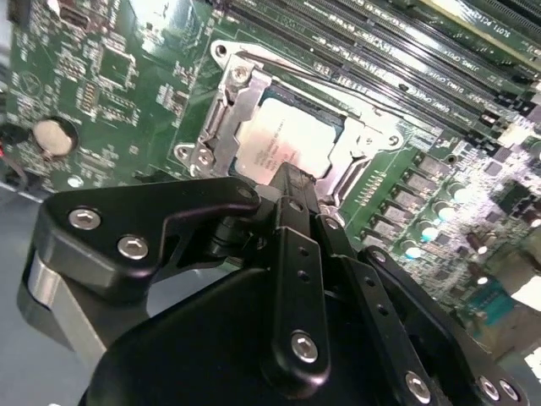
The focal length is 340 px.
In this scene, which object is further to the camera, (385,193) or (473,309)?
(473,309)

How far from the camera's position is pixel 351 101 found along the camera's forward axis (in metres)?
0.161

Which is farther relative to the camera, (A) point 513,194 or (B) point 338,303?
(A) point 513,194

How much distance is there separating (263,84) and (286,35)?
0.024m

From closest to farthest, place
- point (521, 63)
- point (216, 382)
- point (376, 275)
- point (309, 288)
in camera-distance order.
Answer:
point (216, 382) < point (309, 288) < point (376, 275) < point (521, 63)

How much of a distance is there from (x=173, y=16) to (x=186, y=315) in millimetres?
139

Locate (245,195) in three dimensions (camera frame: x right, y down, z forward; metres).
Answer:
(-0.008, -0.002, 0.114)

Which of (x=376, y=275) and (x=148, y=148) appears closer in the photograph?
(x=376, y=275)

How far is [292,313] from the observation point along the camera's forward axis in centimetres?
7.1

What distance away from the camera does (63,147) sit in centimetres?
18.1

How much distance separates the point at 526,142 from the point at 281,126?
0.122 meters

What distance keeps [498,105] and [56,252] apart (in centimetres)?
17.9

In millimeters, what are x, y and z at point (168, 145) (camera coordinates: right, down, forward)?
(-55, -30, 181)

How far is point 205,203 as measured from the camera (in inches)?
3.92

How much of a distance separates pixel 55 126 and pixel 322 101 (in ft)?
0.458

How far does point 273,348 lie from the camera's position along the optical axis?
62 millimetres

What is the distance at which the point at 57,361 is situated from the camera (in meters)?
0.268

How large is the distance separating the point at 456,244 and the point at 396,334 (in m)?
0.139

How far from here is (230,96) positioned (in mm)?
165

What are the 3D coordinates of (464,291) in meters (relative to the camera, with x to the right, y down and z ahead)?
(0.123, 0.057, 0.209)

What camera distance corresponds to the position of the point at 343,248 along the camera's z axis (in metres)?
0.116

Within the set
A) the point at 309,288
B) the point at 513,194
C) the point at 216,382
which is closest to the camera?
the point at 216,382

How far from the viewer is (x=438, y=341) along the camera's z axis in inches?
3.77
